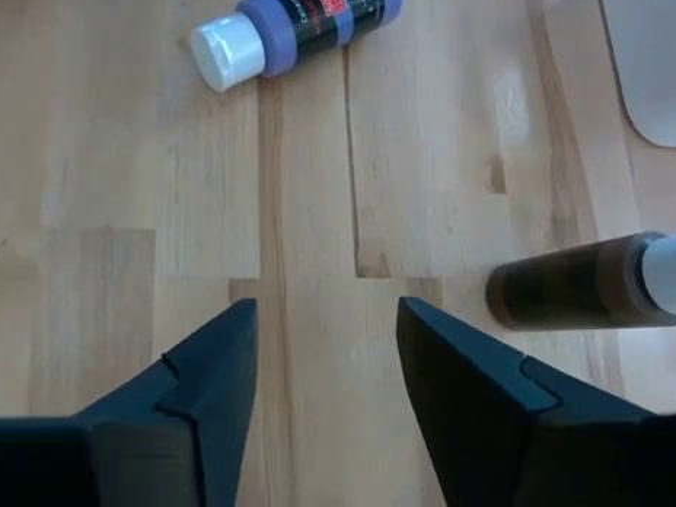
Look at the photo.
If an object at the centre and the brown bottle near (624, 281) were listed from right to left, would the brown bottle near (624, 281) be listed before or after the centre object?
Before
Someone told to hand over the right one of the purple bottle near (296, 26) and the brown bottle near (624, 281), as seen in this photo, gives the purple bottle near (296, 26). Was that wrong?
Yes
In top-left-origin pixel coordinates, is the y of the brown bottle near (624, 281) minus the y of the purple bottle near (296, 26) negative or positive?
Positive
